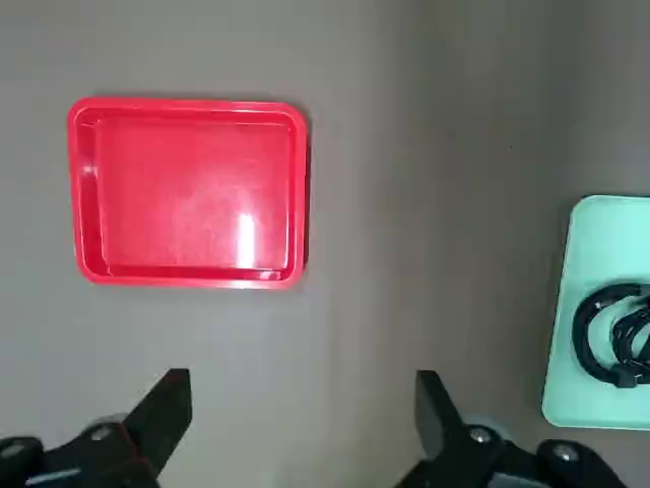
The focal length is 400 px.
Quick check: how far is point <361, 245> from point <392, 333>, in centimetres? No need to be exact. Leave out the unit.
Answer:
15
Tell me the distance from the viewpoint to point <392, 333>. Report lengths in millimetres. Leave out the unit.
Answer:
629
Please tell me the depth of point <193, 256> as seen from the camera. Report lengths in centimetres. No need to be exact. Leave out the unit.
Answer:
61
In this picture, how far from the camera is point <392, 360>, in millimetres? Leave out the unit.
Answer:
636
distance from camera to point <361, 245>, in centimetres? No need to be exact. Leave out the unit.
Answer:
61
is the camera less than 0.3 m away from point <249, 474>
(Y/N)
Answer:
N
